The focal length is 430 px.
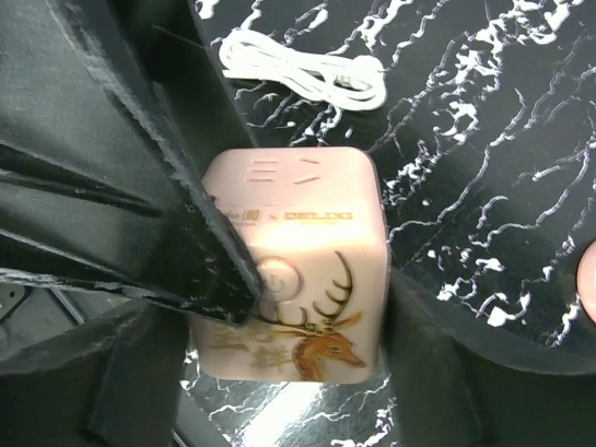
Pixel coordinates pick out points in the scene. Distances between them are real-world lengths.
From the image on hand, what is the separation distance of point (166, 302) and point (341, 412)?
33.1 centimetres

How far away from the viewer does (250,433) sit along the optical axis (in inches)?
15.51

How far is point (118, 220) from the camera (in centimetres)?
9.3

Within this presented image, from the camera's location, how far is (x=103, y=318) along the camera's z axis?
97 millimetres

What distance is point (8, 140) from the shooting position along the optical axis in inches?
3.33

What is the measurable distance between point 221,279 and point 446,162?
36.2 centimetres

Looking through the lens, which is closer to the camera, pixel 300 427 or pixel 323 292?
pixel 323 292

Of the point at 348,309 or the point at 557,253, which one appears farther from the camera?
the point at 557,253

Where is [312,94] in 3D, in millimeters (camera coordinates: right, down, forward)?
(14, -126, 416)

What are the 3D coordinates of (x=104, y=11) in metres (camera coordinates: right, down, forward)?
(-0.035, -0.039, 0.076)

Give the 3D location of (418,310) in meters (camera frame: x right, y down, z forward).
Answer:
(0.028, 0.020, 0.101)

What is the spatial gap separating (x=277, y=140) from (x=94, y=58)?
368 mm

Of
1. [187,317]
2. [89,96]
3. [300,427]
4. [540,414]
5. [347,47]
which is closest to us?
[540,414]

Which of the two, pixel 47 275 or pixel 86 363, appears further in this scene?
pixel 47 275

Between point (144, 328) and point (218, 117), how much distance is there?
8.1cm

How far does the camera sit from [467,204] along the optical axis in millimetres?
408

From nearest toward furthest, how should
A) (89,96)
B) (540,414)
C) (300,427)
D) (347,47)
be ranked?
(540,414) → (89,96) → (300,427) → (347,47)

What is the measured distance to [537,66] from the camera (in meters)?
0.423

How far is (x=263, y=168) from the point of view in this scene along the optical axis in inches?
5.32

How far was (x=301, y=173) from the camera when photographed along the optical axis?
13.1 cm

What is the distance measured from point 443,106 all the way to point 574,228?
16.6 cm

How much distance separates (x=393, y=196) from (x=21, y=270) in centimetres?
36.1

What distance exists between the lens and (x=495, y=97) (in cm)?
42.2
